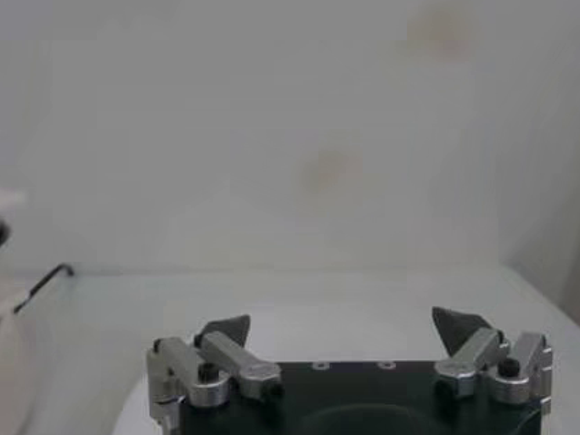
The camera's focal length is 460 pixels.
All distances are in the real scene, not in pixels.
Q1. Next, the distance between the spot at pixel column 141, row 297 and the spot at pixel column 519, row 25.
A1. 23.0 inches

Q2. Estimate the camera's range to the spot at pixel column 572, row 202.
A2. 24.0 inches

Q3. depth of the spot at pixel column 519, row 25
A3. 21.7 inches

Q4. What's the camera depth reading for the spot at pixel column 155, row 312?
A4. 21.4 inches

Q5. the spot at pixel column 539, row 157 further than 16 inches from cam
Write 1 for yes and 0 for no.
A5. 1

